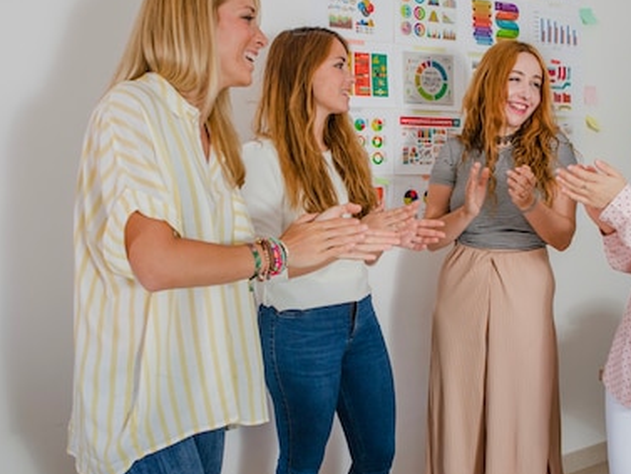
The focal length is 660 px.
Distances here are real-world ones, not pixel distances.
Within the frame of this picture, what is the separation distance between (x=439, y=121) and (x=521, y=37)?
0.53 meters

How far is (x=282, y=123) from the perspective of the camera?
69.9 inches

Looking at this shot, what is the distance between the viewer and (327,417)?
69.6 inches

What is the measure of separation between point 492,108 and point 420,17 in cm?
59

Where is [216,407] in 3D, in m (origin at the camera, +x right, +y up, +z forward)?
(-0.17, -0.30, 1.21)

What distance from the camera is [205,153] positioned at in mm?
1333

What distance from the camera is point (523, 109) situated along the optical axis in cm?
189

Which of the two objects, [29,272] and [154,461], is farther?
[29,272]

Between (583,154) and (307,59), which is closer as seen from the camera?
(307,59)

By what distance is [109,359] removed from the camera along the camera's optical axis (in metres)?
1.13

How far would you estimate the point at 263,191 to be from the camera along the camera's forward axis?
1.71 meters

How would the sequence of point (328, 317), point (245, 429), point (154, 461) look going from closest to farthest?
point (154, 461)
point (328, 317)
point (245, 429)

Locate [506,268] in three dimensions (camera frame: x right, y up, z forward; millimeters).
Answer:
(550, -92, 1863)

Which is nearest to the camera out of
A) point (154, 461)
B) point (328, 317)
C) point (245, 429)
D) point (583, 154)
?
point (154, 461)

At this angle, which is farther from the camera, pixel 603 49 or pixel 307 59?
pixel 603 49

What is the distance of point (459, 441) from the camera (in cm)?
193

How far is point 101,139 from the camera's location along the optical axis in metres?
1.10

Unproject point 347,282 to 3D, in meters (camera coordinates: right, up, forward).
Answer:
(0.09, -0.12, 1.75)

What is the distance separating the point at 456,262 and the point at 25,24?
1.32m

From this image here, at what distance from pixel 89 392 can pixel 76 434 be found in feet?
0.34

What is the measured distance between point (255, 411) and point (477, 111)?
1171 mm

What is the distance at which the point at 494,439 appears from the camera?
1.87 m

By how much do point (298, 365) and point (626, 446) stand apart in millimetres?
812
